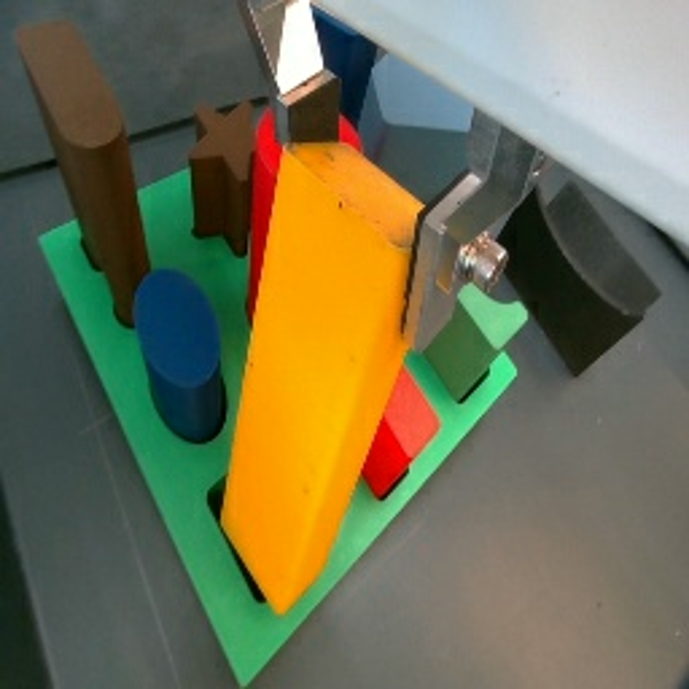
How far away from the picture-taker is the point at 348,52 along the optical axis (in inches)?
10.12

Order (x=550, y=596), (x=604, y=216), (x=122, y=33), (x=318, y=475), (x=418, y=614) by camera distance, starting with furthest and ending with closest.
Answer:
(x=604, y=216) → (x=122, y=33) → (x=550, y=596) → (x=418, y=614) → (x=318, y=475)

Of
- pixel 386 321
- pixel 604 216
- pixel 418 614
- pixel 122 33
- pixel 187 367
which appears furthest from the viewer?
pixel 604 216

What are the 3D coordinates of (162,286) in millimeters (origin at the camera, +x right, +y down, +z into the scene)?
(-88, -23, 214)

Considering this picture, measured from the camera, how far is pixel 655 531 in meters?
0.334

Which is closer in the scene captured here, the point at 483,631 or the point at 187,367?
the point at 187,367

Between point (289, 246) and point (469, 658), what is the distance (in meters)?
0.240

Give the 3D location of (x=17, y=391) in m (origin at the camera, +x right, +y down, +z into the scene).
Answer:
(-0.205, 0.021, 0.269)

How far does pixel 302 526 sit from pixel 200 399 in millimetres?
73

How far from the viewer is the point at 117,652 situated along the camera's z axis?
0.229 metres

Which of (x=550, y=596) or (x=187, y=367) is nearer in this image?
(x=187, y=367)

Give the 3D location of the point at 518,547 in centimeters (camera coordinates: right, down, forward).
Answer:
(13.2, 10.9, 30.4)

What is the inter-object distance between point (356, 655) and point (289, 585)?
9.7 centimetres

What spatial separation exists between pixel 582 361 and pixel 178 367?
336 millimetres

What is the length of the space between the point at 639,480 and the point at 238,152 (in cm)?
37.2

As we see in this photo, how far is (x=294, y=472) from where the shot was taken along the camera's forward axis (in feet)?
0.530

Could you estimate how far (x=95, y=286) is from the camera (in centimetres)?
26.5

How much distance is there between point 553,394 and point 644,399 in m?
0.099

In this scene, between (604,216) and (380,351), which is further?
(604,216)

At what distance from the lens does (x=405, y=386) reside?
0.742 feet

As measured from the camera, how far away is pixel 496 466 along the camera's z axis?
12.79 inches

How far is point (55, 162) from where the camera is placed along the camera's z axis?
13.49 inches

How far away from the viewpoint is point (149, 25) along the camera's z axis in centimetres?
35.3
